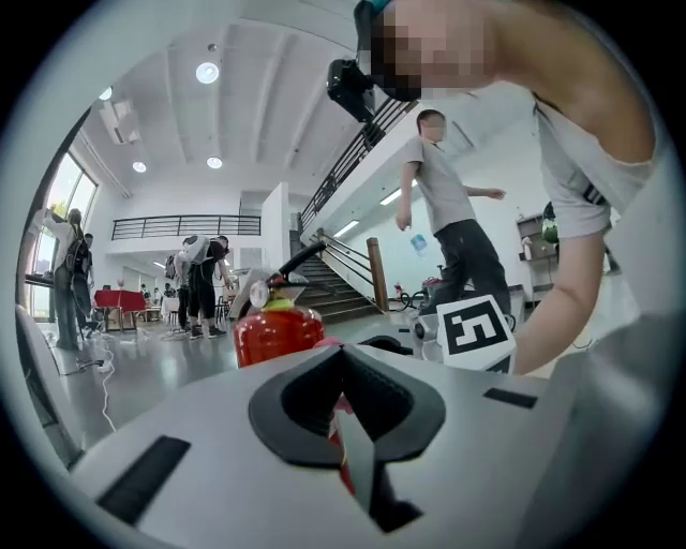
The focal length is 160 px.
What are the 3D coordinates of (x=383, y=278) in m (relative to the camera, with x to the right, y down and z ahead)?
(0.678, 0.113, 2.531)

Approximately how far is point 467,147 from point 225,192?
7.439 metres

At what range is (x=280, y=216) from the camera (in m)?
1.840

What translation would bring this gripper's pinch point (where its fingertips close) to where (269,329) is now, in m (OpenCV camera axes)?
(-0.084, 0.009, 0.049)

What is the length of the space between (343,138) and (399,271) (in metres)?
5.385

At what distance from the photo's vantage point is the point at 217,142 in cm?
382.7

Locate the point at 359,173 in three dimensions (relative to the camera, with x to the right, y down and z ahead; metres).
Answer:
(0.346, -1.808, 2.697)

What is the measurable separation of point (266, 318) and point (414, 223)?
362.6cm

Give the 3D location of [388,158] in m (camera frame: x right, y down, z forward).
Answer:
(0.716, -1.698, 2.081)

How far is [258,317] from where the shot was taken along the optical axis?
0.167m

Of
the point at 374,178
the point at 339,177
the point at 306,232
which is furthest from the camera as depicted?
the point at 306,232

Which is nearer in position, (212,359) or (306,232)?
(212,359)

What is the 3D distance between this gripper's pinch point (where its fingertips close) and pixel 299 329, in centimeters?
8.3

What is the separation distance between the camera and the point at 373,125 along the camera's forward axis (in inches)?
98.07

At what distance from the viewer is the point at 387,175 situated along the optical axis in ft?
8.295

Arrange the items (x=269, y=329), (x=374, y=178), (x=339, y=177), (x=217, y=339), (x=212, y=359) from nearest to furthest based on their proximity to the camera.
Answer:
(x=269, y=329)
(x=212, y=359)
(x=217, y=339)
(x=374, y=178)
(x=339, y=177)

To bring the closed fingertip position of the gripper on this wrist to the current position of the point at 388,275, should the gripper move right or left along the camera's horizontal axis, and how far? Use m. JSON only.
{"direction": "right", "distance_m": 1.199}

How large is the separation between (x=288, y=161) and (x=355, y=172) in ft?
15.778

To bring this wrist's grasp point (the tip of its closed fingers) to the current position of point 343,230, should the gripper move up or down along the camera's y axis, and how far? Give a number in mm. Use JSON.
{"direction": "up", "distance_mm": 1238}

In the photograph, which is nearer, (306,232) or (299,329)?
(299,329)

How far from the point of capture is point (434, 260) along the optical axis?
2.877 meters

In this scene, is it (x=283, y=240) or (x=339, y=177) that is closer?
(x=283, y=240)

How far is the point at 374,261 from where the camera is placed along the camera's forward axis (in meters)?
2.552

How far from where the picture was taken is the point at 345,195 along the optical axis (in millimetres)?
3214

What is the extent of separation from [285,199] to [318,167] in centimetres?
613.7

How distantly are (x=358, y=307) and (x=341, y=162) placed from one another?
3.872m

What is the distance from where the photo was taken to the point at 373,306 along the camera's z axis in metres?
2.462
